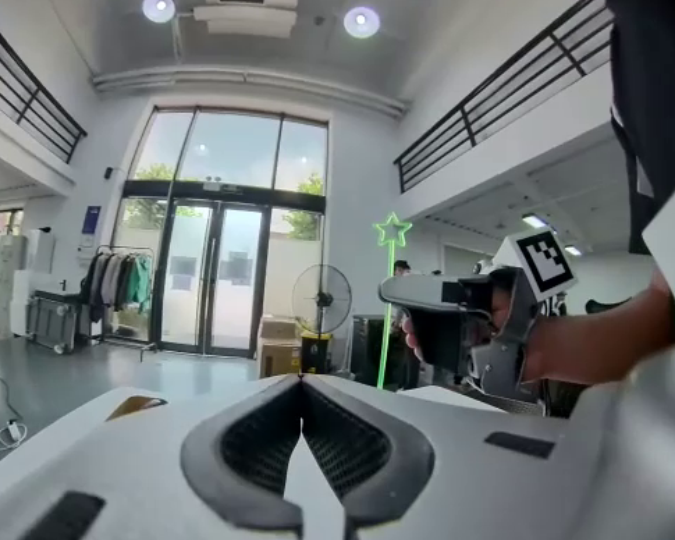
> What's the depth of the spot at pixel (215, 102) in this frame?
2.96 m.
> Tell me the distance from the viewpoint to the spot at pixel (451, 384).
3.00 m.
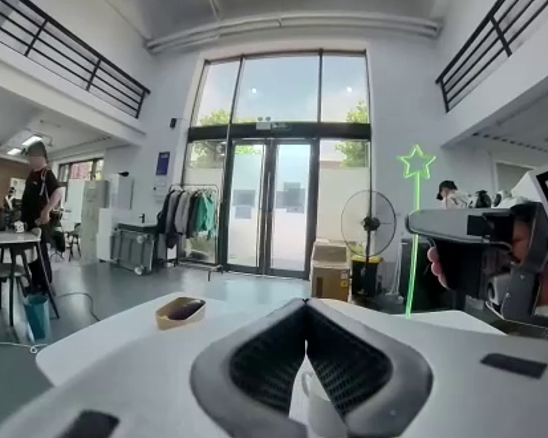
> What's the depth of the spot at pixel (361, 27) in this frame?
2.66 m.
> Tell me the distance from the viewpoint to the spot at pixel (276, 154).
3.51 m.
